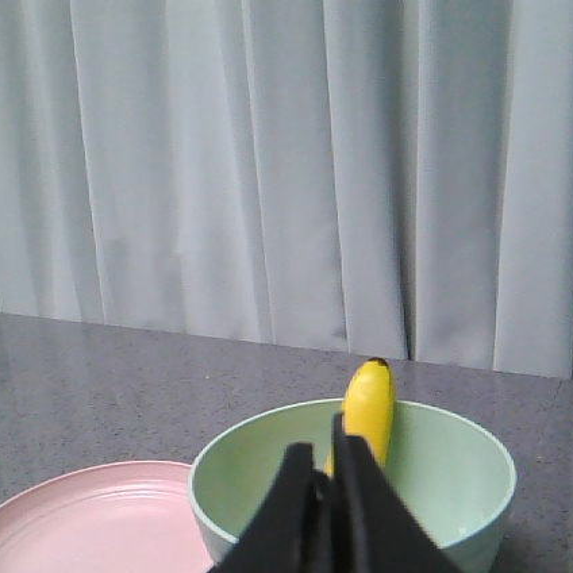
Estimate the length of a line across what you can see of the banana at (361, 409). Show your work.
Real span: about 3.6 cm
Opposite edges: (342, 407), (392, 414)
Apparent span = sqrt((392 - 342)^2 + (414 - 407)^2) = 50 px
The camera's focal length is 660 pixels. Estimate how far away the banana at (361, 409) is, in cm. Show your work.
Distance = focal length * real span / apparent span = 660 * 3.6 / 50 = 47.5 cm
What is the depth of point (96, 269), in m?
1.068
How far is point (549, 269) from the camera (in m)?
0.752
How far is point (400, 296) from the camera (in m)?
0.846
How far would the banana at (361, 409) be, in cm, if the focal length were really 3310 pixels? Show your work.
Distance = focal length * real span / apparent span = 3310 * 3.6 / 50 = 238.3 cm
